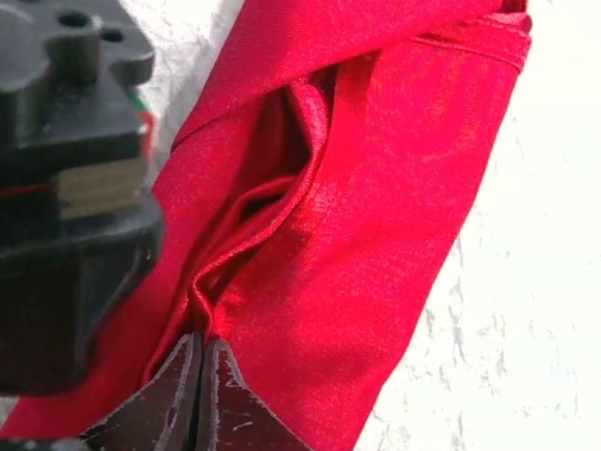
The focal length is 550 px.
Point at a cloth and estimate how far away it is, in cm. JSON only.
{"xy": [320, 180], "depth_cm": 14.2}
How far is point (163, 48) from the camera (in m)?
0.151
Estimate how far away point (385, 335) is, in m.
0.156
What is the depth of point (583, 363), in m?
0.194
